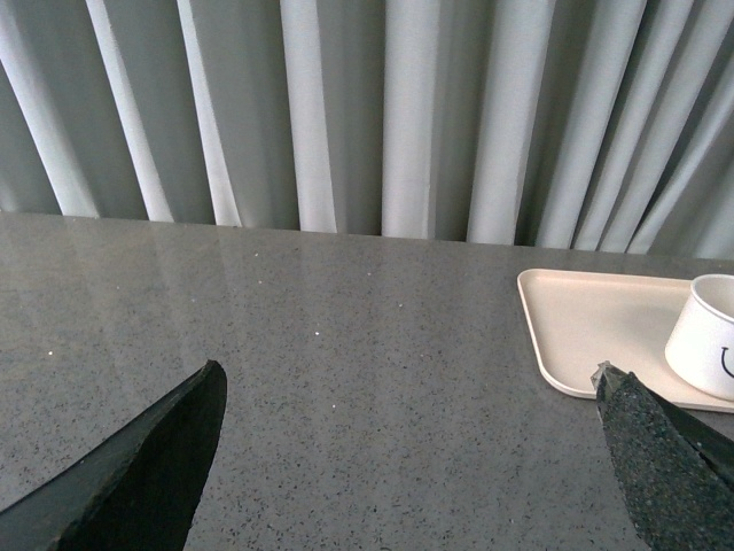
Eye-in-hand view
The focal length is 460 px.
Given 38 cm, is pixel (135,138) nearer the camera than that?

no

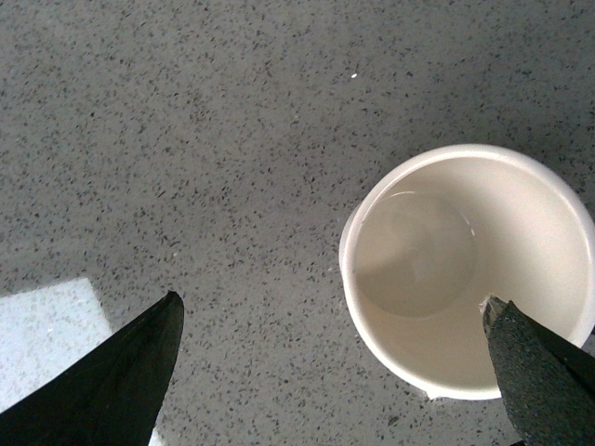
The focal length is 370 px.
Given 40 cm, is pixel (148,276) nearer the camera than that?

yes

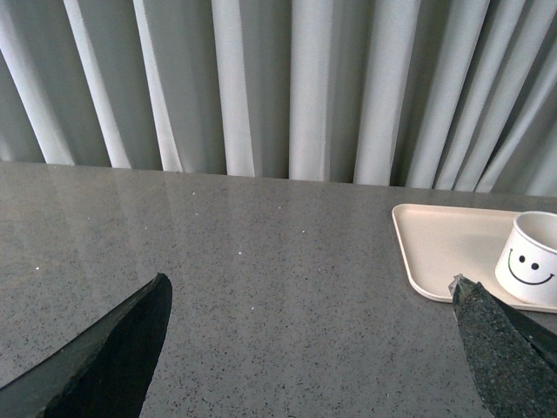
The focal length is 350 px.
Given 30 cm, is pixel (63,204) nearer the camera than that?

no

